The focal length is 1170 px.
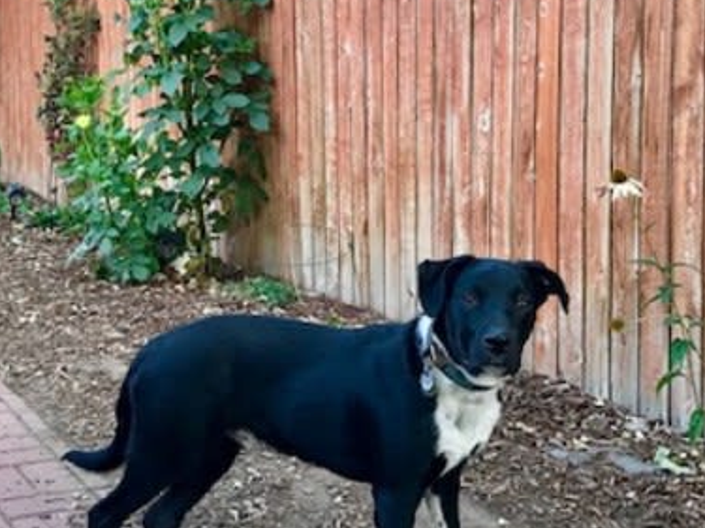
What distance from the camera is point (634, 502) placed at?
3738mm

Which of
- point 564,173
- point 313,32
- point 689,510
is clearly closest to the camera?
point 689,510

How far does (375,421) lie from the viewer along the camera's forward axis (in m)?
2.79

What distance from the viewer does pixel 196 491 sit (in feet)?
10.3

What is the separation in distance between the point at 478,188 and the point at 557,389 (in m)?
0.95

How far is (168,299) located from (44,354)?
3.33 feet

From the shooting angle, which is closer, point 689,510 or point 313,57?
point 689,510

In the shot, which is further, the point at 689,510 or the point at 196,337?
the point at 689,510

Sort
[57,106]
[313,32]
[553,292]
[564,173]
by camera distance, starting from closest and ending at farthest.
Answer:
1. [553,292]
2. [564,173]
3. [313,32]
4. [57,106]

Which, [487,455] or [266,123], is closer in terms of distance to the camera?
[487,455]

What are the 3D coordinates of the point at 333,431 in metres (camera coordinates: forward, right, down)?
(2.87, -0.05, 0.41)

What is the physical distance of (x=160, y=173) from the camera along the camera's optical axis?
22.1ft

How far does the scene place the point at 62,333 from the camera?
5.95 metres

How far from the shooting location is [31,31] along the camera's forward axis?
1007 centimetres

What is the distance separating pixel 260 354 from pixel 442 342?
51 centimetres

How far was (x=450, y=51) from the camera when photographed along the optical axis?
523 centimetres

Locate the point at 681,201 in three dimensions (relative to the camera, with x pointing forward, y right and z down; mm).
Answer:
(4146, 1142, -217)

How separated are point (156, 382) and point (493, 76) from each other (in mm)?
2526

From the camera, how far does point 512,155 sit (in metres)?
4.91

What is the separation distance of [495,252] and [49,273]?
3.40 metres

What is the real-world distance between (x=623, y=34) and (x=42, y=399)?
2776mm

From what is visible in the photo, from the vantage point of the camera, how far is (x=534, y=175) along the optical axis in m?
4.80

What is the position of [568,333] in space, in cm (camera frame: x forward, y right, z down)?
(474, 86, 28)
